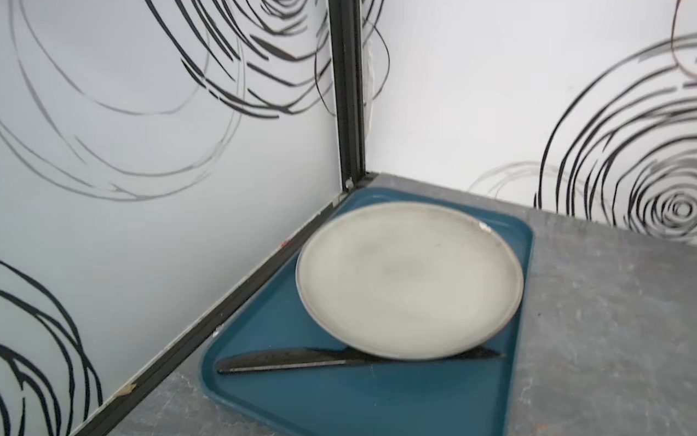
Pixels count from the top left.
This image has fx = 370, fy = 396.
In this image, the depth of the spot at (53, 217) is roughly 28 centimetres.
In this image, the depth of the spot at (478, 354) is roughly 27 centimetres.
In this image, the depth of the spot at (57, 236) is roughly 28 centimetres.
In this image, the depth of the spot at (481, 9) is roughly 44 centimetres.
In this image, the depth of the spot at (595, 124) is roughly 42 centimetres.
